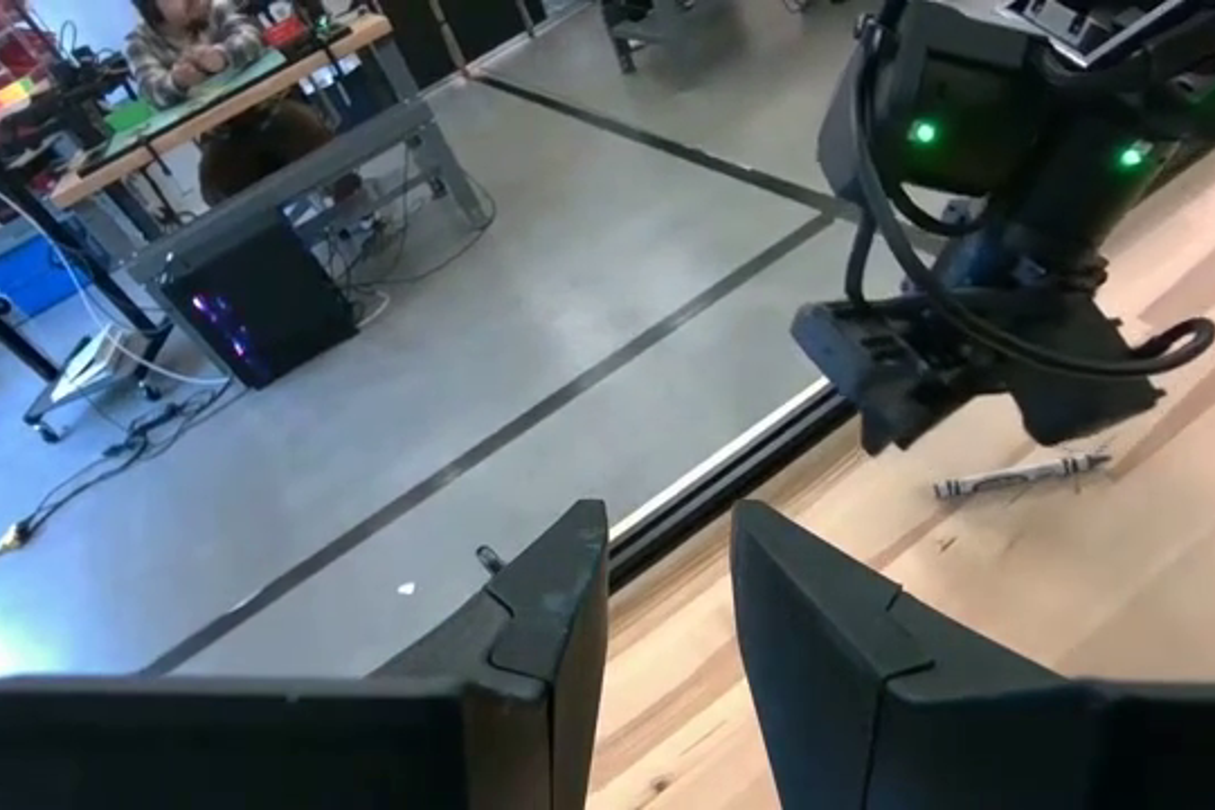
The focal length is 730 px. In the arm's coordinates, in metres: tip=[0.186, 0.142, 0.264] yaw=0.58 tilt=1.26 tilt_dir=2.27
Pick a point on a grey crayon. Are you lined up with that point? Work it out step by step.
Grey crayon: pixel (1022, 478)
Where the gripper would land if it went straight down: below the image
Gap right in the image: about 0.141 m
Gap up in the image: about 0.222 m
Image right, in the arm's axes = (cos(yaw), sin(yaw)) = (cos(0.58), sin(0.58)) = (0.836, 0.548)
Image up, in the arm's axes = (-sin(yaw), cos(yaw)) = (-0.548, 0.836)
Move = gap right * image right + gap up * image up = 0.141 * (0.836, 0.548) + 0.222 * (-0.548, 0.836) = (-0.004, 0.263) m
Target = tip + move = (0.186, 0.142) + (-0.004, 0.263) = (0.182, 0.405) m
Length of the move = sqrt((-0.004)^2 + 0.263^2) = 0.263 m
Lined up (within 0.02 m)? 0.263 >= 0.02, so no
